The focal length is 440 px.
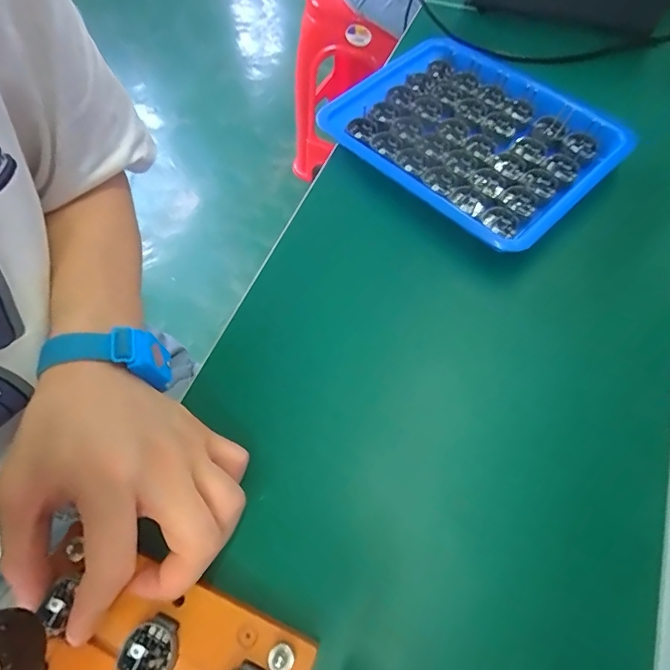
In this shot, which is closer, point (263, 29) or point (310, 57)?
point (310, 57)

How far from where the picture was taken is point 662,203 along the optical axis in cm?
32.3

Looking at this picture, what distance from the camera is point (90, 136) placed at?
0.31m

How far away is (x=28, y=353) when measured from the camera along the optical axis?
0.30 m

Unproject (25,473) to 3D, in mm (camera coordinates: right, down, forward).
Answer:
(-151, 67, 212)

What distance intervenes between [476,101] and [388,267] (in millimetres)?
175

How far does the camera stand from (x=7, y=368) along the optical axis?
0.29m

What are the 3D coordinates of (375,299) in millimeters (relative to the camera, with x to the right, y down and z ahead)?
(49, -43, 535)

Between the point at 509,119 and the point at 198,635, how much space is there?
44.4cm

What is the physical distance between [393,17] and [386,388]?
728 millimetres

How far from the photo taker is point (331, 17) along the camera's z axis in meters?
0.99

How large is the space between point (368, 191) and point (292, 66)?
66.67 inches

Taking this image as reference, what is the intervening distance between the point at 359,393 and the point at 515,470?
22.9 centimetres

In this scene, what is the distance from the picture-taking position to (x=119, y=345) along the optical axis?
257mm

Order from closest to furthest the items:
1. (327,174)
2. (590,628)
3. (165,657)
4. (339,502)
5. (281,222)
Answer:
(165,657), (327,174), (590,628), (339,502), (281,222)

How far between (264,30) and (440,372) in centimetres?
186.7

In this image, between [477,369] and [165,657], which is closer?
[165,657]

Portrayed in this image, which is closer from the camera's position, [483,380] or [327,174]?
[327,174]

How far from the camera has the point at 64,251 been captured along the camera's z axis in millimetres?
306

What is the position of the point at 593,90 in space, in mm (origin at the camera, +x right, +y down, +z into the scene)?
(313, -296, 529)

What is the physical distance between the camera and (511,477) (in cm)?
55.0

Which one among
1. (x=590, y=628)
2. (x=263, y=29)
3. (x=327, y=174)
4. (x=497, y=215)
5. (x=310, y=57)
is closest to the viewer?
(x=497, y=215)

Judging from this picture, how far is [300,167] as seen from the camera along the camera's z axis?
134.4 cm
